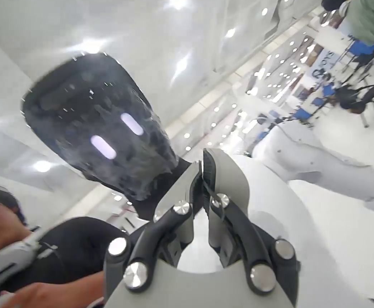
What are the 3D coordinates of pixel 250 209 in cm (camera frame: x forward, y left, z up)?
(22.4, -8.7, -7.4)

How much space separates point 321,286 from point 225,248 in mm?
253

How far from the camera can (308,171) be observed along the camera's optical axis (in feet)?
1.14

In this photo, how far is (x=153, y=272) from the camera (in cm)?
5.8

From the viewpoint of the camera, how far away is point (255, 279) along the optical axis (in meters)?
0.05

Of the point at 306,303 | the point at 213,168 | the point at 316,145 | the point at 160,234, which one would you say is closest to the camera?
the point at 160,234

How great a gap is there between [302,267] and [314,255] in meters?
0.03

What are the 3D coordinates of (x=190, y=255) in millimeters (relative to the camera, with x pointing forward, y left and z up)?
(211, -6, -128)

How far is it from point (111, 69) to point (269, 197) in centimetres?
29.4

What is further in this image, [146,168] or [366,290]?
[366,290]

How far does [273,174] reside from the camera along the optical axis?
280 mm

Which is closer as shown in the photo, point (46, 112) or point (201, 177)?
point (201, 177)

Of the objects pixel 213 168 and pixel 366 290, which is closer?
pixel 213 168

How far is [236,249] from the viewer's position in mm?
69

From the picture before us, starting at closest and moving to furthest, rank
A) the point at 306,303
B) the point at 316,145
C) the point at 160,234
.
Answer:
the point at 160,234
the point at 306,303
the point at 316,145

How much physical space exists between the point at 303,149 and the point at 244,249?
13.86 inches

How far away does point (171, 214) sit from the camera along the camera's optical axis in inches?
3.18

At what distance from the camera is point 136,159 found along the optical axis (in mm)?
261

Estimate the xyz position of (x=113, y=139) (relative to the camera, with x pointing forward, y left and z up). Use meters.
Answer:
(0.250, 0.103, 0.021)

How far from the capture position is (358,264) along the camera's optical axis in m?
1.10

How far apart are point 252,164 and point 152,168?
0.564ft

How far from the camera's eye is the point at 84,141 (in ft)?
0.78

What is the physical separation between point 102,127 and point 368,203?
1.949ft
